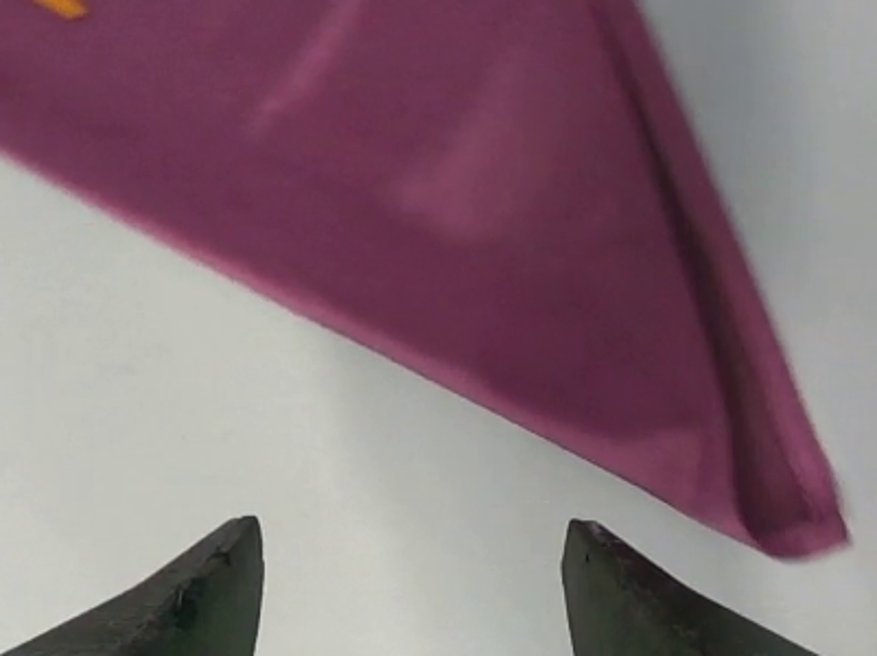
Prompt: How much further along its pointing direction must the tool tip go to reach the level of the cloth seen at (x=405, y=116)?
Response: 4.7 inches

